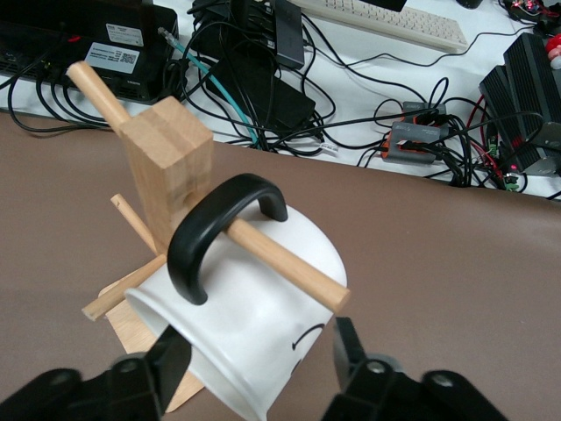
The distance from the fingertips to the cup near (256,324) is 1 in.
